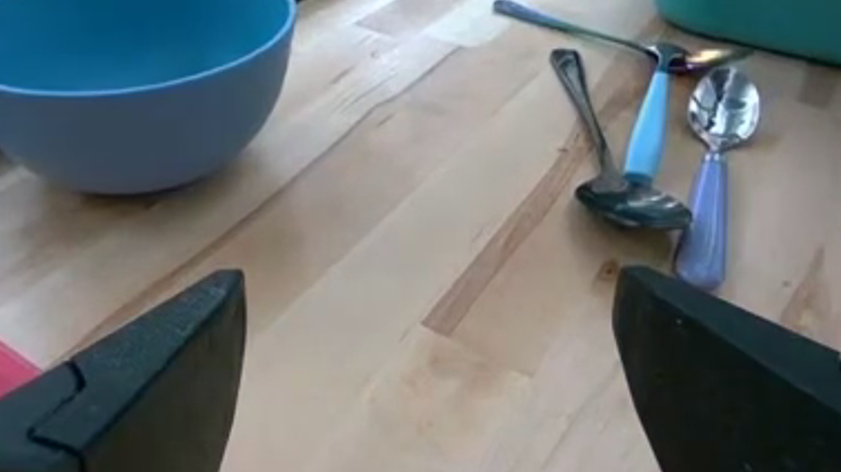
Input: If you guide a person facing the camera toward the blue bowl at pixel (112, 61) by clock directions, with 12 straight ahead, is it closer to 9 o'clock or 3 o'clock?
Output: 3 o'clock
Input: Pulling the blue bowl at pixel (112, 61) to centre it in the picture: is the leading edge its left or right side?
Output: right
